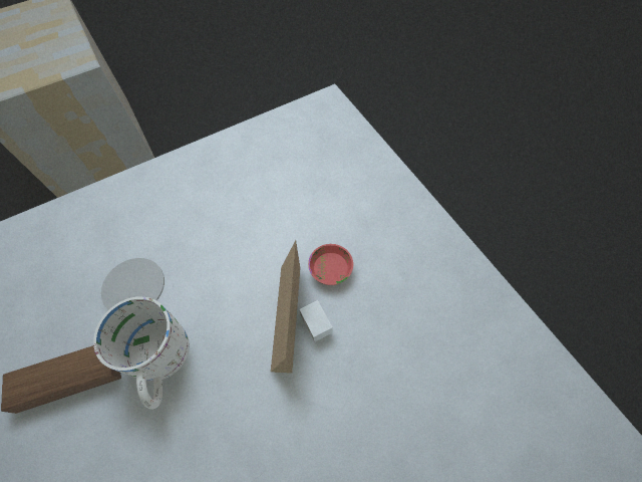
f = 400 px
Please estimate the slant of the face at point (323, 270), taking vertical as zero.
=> 90°
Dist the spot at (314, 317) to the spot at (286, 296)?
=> 52 mm
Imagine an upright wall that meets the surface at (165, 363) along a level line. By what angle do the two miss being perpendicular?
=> 88°
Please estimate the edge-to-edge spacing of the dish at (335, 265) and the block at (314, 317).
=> 28 mm
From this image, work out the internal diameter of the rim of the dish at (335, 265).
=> 61 mm
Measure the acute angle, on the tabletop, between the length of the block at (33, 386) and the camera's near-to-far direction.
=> 73°
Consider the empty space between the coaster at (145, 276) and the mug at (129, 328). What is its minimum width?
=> 24 mm
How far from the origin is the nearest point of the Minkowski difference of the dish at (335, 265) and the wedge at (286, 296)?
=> 13 mm
